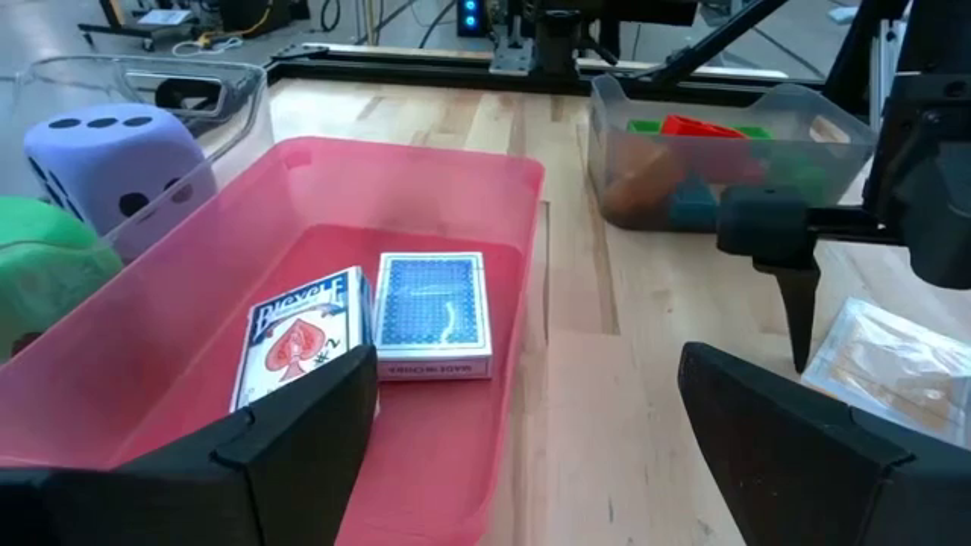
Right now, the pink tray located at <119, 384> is 21 cm from the gripper tips.
